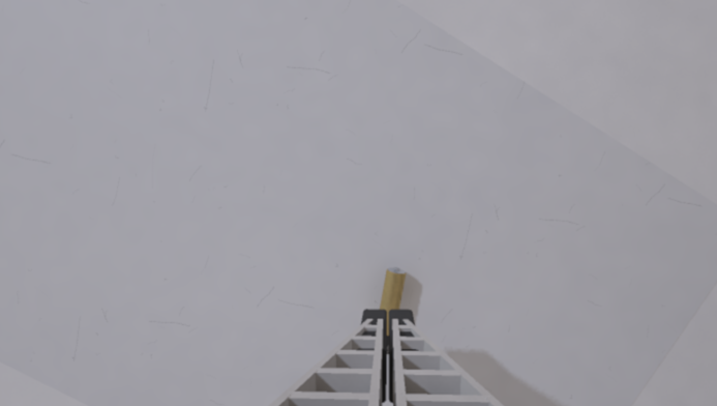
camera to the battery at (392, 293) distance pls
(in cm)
16.3 centimeters
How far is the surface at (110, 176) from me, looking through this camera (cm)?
17.6 centimeters
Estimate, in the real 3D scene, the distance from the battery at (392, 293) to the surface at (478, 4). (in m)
0.152 meters
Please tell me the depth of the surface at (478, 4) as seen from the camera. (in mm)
162 millimeters
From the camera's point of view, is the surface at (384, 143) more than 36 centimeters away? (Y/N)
N
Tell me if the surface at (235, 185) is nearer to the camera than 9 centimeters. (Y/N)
N
